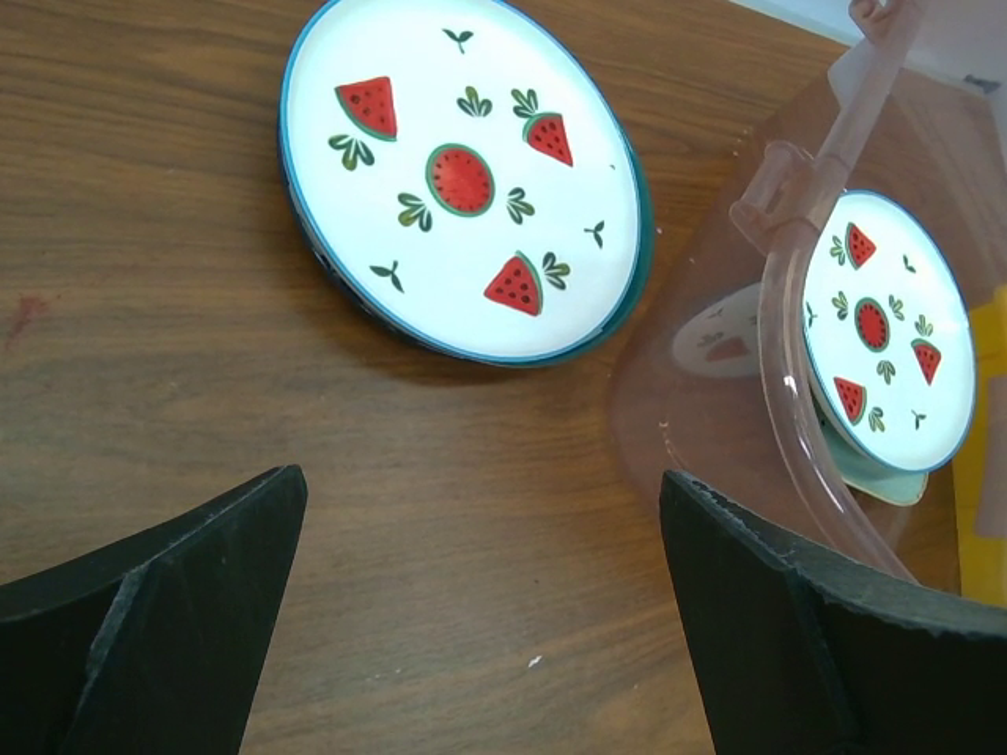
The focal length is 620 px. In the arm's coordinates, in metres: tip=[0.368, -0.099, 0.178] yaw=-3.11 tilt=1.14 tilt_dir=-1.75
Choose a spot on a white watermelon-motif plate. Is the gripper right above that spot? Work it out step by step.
White watermelon-motif plate: at (463, 169)
Spot straight below the gripper: (349, 511)
Offset right in the picture: about 0.039 m
Offset up in the picture: about 0.173 m
Picture right, in the arm's axes = (cos(yaw), sin(yaw)) = (cos(-3.11), sin(-3.11)) = (-1.000, -0.032)
Picture up, in the arm's axes = (-sin(yaw), cos(yaw)) = (0.032, -1.000)
Move = offset right * picture right + offset up * picture up = 0.039 * (-1.000, -0.032) + 0.173 * (0.032, -1.000) = (-0.033, -0.174) m
New position = tip + move = (0.368, -0.099) + (-0.033, -0.174) = (0.335, -0.273) m
Distance to move = sqrt((-0.033)^2 + (-0.174)^2) = 0.177 m
Lined up (within 0.02 m)? 0.177 >= 0.02, so no
